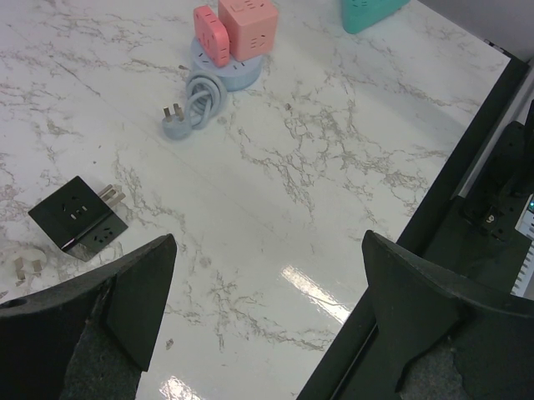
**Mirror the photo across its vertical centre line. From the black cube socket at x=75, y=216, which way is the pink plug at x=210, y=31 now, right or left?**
Left.

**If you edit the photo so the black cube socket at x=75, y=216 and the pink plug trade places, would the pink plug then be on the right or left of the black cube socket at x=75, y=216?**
Left.

